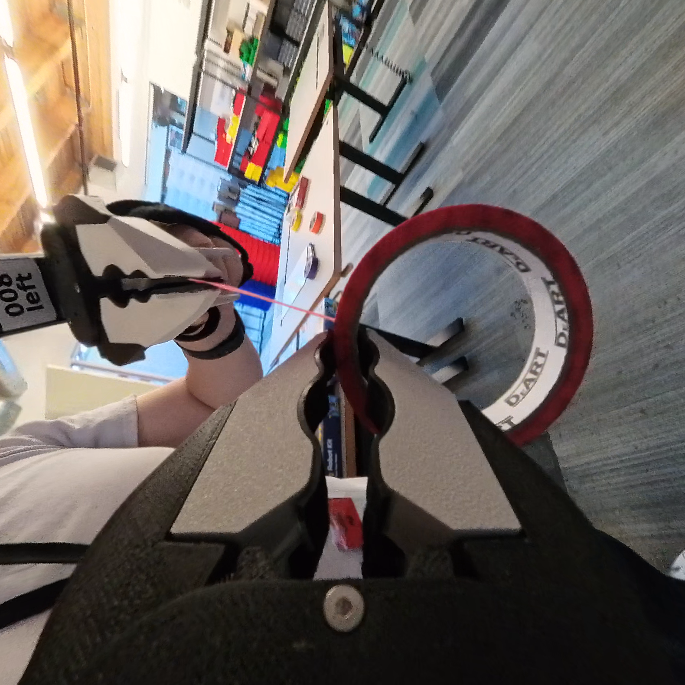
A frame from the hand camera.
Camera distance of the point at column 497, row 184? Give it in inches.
That's 69 in.

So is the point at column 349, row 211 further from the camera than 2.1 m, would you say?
yes

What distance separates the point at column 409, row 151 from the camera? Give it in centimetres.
It's about 271 cm away.

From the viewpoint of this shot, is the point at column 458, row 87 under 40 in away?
no

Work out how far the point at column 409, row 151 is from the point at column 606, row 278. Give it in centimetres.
It comes to 200 cm.

